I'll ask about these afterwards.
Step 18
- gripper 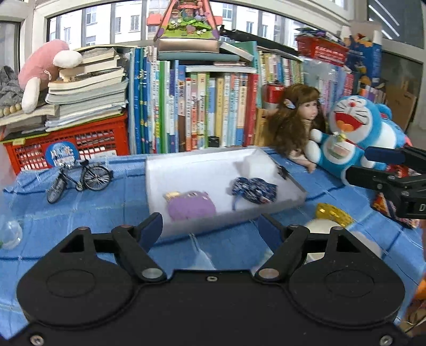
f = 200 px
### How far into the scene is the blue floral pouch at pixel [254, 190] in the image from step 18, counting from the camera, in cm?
37.0 centimetres.

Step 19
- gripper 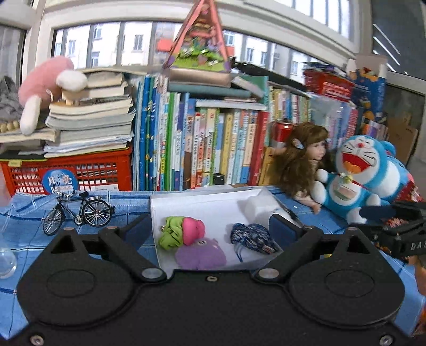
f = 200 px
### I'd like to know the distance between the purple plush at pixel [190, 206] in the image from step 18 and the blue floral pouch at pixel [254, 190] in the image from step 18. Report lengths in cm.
12.9 centimetres.

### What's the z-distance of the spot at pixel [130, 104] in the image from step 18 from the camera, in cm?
43.0 centimetres.

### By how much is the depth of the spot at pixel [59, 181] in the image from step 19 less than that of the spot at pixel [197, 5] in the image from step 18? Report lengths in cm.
6.1 centimetres.

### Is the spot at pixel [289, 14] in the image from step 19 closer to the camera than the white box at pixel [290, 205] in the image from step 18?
No.

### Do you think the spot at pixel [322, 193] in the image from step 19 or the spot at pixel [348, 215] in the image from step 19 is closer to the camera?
The spot at pixel [348, 215] in the image from step 19.

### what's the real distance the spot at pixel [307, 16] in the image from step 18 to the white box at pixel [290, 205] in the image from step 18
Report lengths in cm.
78.8 centimetres.

